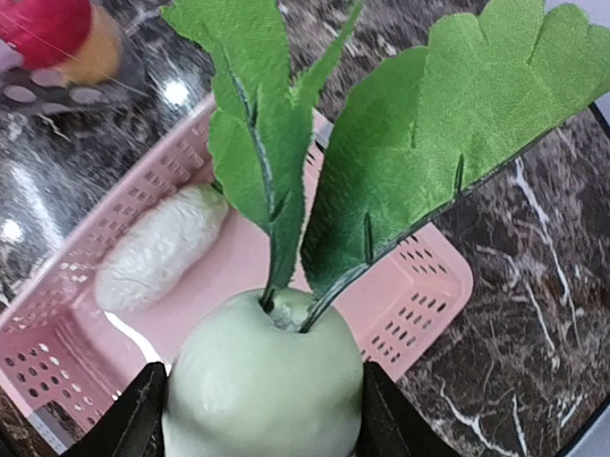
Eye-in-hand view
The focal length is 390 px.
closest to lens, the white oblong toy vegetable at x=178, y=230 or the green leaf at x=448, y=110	The green leaf
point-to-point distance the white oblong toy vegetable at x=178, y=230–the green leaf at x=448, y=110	22.1 cm
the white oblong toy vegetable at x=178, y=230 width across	4.9 cm
